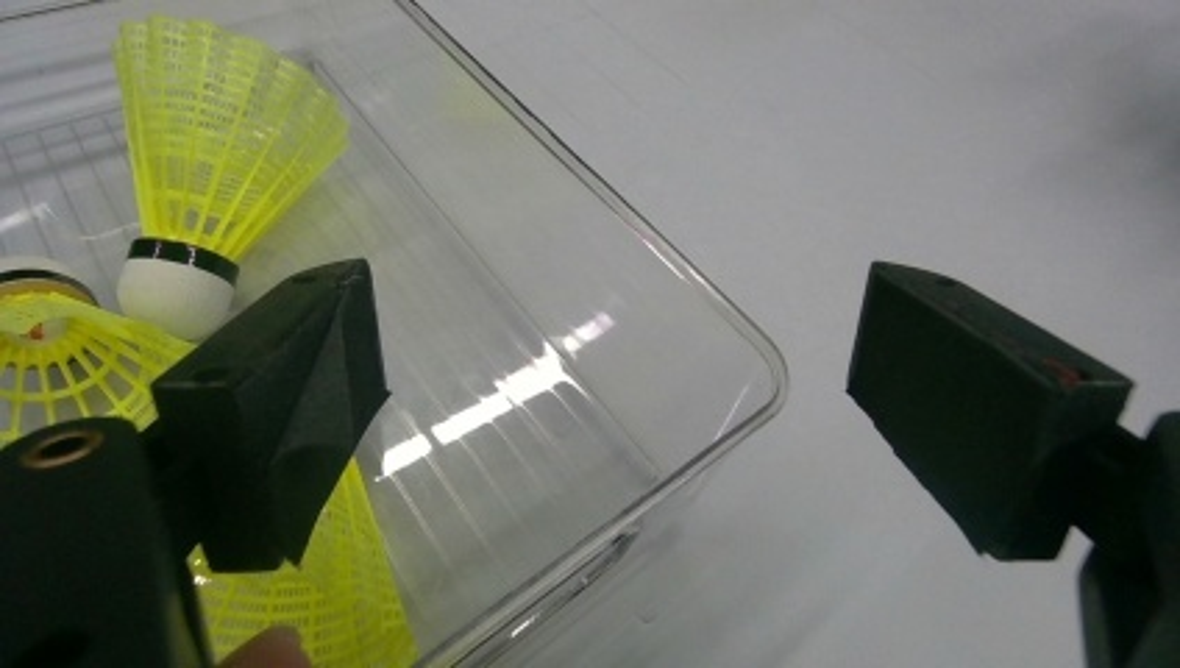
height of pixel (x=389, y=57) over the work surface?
0.0 cm
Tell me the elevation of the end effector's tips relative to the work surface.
7.9 cm
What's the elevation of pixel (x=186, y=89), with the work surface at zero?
5.4 cm
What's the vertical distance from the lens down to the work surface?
16.6 cm
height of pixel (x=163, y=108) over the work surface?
5.0 cm
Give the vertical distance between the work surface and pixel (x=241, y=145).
4.1 cm
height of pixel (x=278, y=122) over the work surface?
4.3 cm
